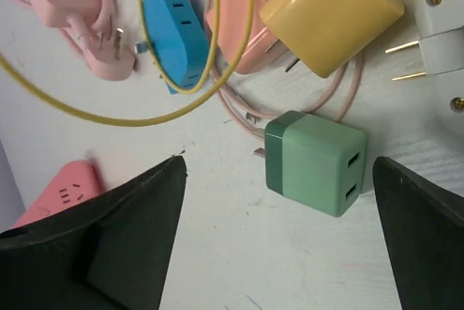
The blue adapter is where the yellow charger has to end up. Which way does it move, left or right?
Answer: Left
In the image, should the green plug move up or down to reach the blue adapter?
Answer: Up
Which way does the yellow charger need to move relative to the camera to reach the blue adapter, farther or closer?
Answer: Farther
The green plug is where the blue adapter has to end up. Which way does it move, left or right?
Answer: Right
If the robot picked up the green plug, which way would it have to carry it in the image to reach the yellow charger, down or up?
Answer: Up
